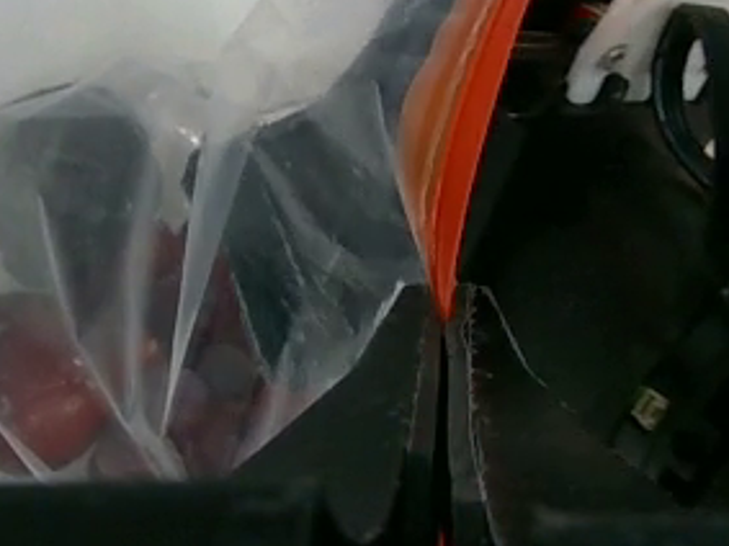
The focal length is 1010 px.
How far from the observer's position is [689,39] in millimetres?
176

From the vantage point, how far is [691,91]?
7.52 inches

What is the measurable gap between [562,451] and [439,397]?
19 millimetres

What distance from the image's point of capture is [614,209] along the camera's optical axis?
186 mm

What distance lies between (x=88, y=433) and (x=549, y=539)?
29.8 cm

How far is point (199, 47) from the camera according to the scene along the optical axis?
371 mm

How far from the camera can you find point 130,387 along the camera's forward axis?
1.037ft

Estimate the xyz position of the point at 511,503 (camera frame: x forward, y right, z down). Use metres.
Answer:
(0.075, 0.011, 0.017)

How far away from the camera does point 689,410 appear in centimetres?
17.0

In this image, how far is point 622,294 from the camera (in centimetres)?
18.1

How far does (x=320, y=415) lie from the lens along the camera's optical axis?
0.098 metres

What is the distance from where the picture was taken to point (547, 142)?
187 mm

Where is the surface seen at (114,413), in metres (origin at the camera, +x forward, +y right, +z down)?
(0.318, -0.076, 0.042)

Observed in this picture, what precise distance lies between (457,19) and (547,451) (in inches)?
3.91

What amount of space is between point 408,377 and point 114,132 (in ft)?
0.850

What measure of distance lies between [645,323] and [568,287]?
0.015 m

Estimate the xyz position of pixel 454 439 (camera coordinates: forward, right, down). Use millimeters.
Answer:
(92, 8, 15)
